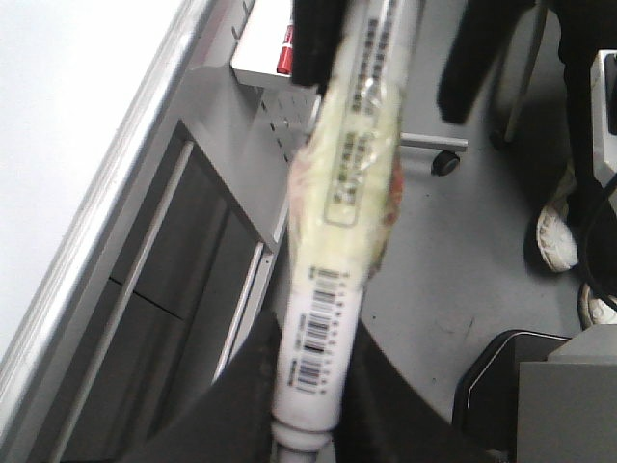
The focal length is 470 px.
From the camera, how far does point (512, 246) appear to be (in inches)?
43.02

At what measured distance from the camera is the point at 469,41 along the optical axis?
4.15 inches

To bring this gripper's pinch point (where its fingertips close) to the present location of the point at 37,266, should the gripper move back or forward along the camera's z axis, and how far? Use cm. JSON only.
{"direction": "forward", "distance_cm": 17.1}

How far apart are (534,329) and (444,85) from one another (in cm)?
101.0

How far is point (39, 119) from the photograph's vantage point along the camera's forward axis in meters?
0.295

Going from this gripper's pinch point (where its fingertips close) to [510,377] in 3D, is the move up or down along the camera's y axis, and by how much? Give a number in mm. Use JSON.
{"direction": "down", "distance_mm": 257}

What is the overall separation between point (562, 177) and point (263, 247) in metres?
0.737

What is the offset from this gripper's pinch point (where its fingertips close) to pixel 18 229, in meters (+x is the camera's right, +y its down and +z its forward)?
(-0.170, -0.023, 0.165)

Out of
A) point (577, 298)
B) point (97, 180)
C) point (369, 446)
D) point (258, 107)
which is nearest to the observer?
point (369, 446)

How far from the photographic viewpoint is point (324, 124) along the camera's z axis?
0.297ft

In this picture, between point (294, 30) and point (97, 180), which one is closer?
point (294, 30)

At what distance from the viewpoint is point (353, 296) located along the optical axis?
0.089 m

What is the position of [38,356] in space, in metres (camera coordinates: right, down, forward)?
(-0.158, 0.084, 0.279)

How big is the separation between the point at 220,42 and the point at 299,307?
0.465m

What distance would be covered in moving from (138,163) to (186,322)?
764mm

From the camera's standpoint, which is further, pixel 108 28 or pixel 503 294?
pixel 503 294

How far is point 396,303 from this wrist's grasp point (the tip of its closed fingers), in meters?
0.998

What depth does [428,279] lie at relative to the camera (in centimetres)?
109.2

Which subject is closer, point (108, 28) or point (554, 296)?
point (108, 28)

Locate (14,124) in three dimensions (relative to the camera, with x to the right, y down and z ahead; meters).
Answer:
(-0.175, -0.052, 0.285)

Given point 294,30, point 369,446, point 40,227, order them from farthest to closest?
point 40,227
point 294,30
point 369,446

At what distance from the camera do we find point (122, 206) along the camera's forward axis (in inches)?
13.38

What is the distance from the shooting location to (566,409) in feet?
2.123

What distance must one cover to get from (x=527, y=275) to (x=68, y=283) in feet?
3.270

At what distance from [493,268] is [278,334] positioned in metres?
1.071

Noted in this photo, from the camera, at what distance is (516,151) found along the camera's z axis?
1195 mm

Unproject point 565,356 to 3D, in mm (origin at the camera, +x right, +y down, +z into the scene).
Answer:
(401, 226, 752)
